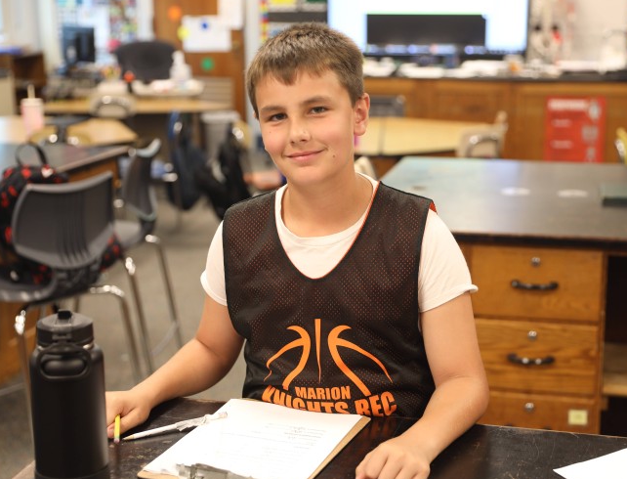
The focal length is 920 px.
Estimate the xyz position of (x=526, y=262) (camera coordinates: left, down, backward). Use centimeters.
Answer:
(-57, 6, -246)

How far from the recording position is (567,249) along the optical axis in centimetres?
242

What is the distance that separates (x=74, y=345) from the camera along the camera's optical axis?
106 centimetres

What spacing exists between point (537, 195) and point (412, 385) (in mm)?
1616

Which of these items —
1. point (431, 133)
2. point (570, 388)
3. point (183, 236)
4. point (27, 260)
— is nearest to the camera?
point (570, 388)

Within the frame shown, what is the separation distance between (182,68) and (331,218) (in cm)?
617

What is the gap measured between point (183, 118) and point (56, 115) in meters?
0.94

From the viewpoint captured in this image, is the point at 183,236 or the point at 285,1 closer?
the point at 183,236

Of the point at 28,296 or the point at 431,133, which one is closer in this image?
the point at 28,296

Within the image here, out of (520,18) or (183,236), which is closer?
(183,236)

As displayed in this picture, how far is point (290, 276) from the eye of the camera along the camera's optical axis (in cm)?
149

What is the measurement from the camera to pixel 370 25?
8088 mm

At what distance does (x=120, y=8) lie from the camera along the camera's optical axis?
9555mm

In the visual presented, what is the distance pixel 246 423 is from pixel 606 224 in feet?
5.00

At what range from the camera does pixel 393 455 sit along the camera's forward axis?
3.79ft

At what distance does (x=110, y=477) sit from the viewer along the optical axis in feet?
3.79

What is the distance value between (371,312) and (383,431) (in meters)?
0.23

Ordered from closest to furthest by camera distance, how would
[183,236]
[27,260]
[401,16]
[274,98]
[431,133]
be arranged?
[274,98] → [27,260] → [431,133] → [183,236] → [401,16]

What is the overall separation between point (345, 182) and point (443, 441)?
458 millimetres

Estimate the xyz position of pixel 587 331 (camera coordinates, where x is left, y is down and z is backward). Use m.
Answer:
(-0.73, 0.25, -2.46)

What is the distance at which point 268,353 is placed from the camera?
1.53 metres

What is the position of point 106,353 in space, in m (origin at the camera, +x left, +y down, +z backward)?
(0.87, 0.48, -3.87)

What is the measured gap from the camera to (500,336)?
2502 millimetres
